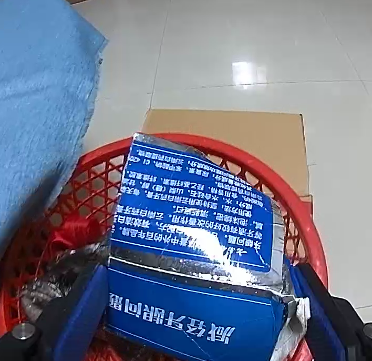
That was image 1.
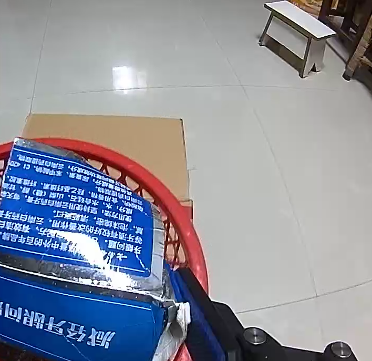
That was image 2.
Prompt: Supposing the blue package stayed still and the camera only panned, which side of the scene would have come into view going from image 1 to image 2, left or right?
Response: right

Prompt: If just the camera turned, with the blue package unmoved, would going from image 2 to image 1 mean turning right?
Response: no

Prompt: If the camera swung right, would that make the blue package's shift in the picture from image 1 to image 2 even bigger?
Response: yes

